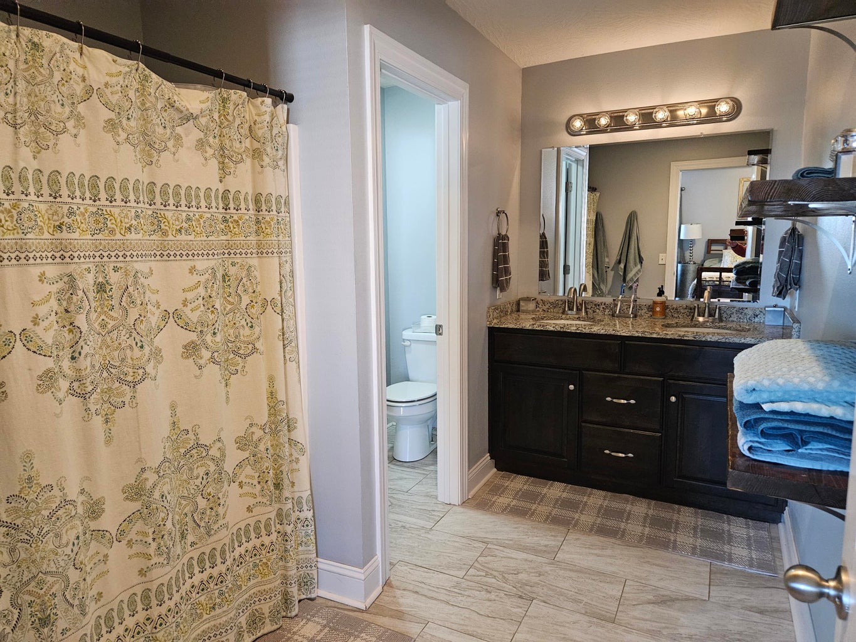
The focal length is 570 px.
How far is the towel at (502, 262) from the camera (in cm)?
330.8
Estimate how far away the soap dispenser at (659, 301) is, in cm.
331.8
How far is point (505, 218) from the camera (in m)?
3.278
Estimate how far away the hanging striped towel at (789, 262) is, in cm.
272.0
